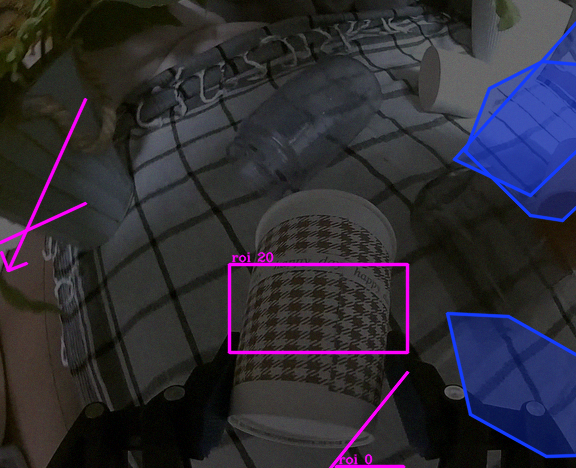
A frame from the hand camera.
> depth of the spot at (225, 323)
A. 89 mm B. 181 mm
B
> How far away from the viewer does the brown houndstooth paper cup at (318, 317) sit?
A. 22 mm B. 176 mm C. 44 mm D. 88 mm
D
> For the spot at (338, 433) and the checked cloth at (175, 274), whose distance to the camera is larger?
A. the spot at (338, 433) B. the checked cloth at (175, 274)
B
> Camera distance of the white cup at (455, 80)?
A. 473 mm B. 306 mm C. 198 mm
C
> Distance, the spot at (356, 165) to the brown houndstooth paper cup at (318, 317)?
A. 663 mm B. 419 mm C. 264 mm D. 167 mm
D
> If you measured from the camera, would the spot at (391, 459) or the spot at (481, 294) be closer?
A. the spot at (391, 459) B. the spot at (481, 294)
A
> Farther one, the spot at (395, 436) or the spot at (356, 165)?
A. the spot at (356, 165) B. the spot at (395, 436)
A
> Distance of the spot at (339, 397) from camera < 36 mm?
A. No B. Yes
A
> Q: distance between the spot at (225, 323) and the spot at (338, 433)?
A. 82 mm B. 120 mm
B
